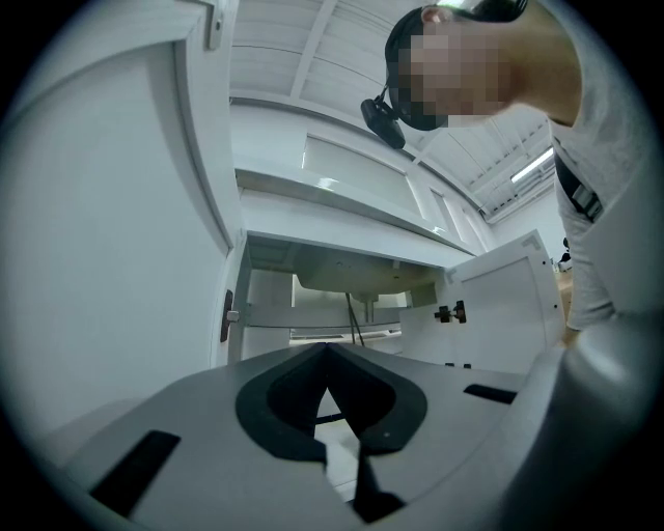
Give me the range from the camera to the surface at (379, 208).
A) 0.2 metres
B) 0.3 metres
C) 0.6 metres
B) 0.3 metres
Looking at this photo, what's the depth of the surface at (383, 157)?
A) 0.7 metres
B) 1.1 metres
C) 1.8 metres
C) 1.8 metres
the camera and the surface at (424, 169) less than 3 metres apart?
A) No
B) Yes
B) Yes
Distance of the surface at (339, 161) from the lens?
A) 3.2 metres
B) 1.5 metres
B) 1.5 metres
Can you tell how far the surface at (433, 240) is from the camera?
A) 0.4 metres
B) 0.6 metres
A) 0.4 metres
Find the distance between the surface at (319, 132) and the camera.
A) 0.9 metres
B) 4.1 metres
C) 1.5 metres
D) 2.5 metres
C) 1.5 metres
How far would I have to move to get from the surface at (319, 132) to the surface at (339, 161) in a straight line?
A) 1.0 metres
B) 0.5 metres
B) 0.5 metres
